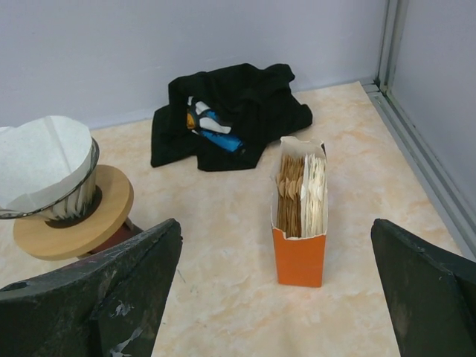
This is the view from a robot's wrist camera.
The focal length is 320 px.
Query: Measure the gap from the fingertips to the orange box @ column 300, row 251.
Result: 19 centimeters.
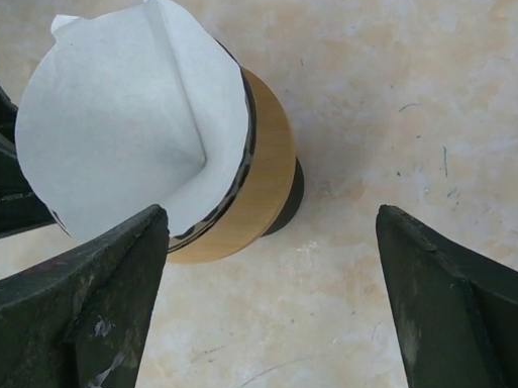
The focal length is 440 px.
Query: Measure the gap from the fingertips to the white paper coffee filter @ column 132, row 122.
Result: 10 centimeters.
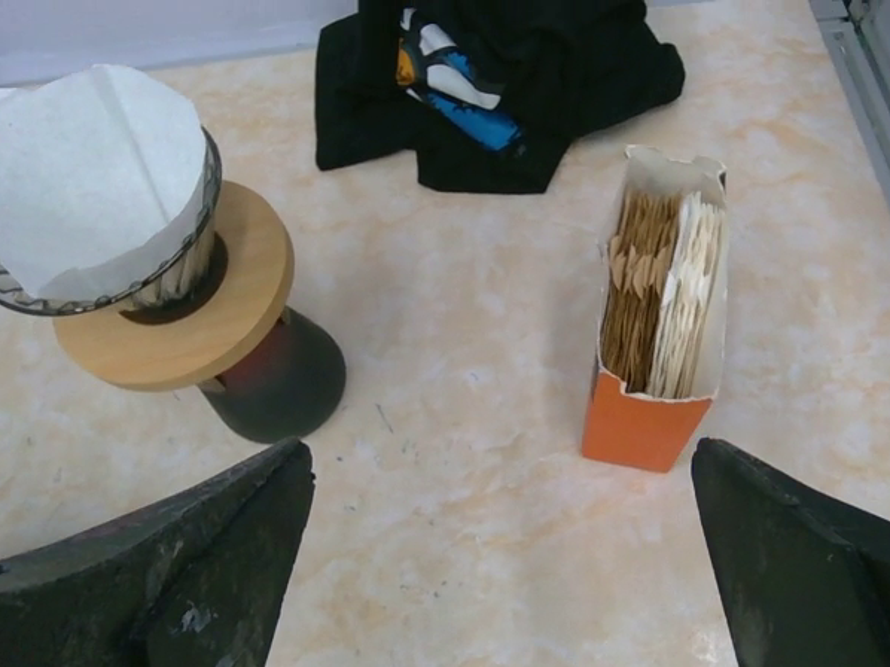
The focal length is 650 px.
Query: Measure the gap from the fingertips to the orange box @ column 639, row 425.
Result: 19 centimeters.
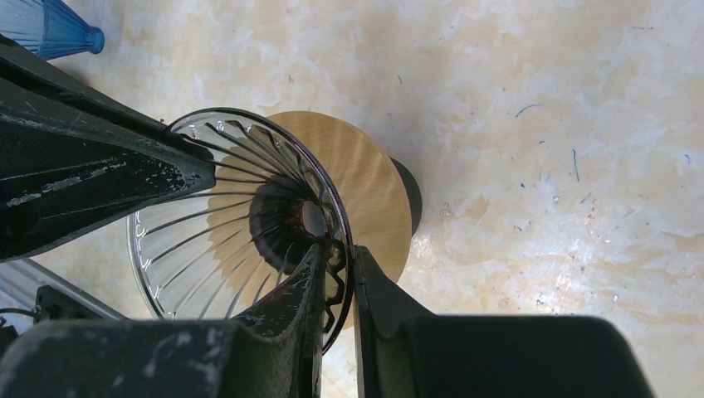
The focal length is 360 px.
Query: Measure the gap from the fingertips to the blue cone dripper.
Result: 41 centimeters.
